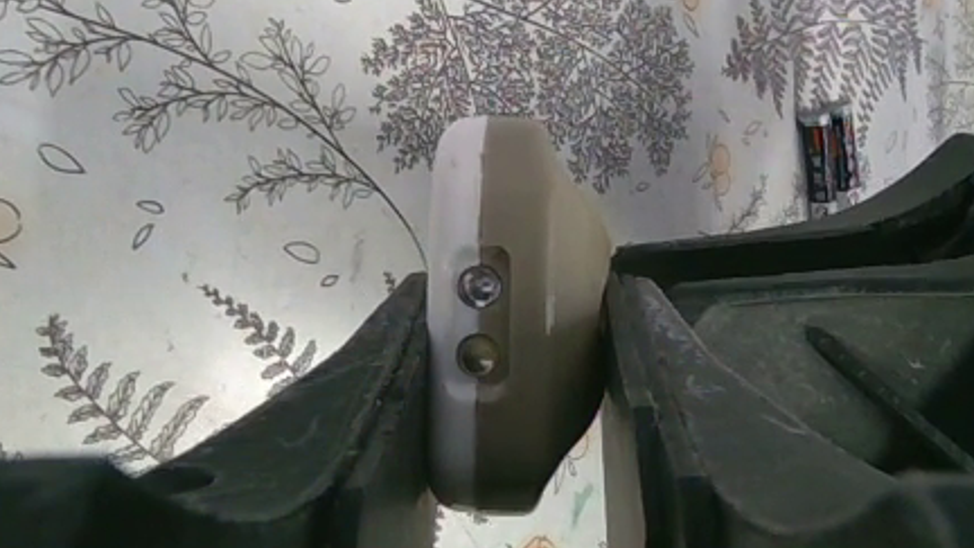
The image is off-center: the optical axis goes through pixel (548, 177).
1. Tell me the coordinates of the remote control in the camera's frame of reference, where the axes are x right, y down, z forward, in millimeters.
(-5, 14, 112)
